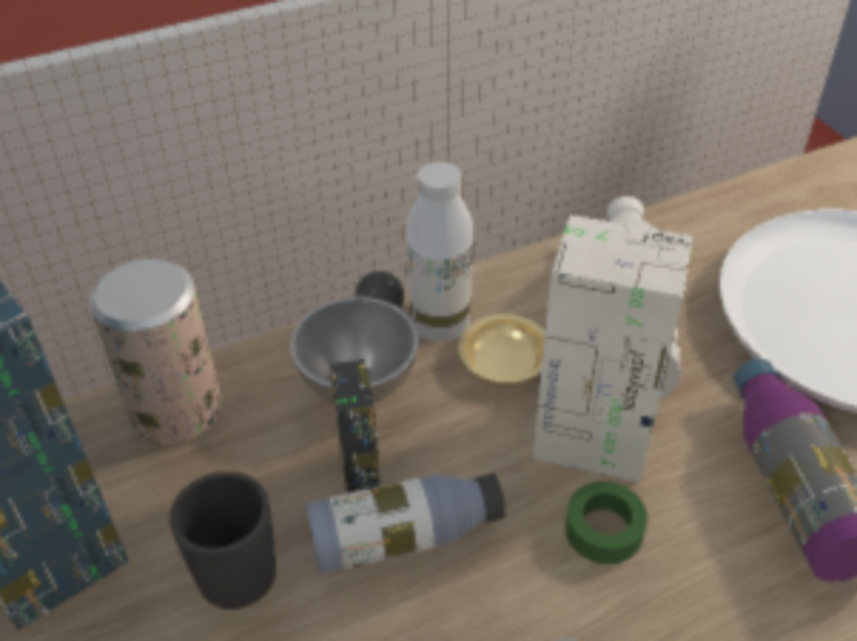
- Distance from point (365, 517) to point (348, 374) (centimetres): 8.9
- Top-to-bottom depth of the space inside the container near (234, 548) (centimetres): 6.7
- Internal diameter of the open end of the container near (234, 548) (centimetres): 5.0
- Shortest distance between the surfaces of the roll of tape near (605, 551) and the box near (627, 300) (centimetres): 1.8
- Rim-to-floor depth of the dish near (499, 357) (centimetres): 1.1
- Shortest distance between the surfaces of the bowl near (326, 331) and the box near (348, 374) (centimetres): 1.4
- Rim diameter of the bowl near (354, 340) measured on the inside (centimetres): 8.5
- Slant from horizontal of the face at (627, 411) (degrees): 90
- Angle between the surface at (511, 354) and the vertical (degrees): 89
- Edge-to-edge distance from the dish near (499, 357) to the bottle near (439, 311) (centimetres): 0.7
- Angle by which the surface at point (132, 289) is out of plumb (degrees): 90
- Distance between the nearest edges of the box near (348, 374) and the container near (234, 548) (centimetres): 5.8
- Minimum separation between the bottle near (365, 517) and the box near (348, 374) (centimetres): 1.4
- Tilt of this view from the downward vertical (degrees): 45
